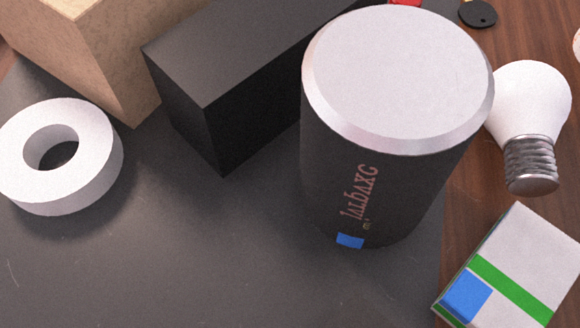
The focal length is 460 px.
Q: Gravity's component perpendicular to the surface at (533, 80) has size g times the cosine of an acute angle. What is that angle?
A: 15 degrees
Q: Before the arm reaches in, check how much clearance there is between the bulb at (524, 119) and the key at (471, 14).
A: 2.4 inches
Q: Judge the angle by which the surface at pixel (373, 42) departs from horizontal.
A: 0 degrees
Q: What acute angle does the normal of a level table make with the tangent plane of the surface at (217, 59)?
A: 90 degrees
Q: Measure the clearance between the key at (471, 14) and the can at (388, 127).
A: 4.8 inches
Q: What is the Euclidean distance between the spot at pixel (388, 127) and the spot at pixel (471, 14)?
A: 8.8 inches
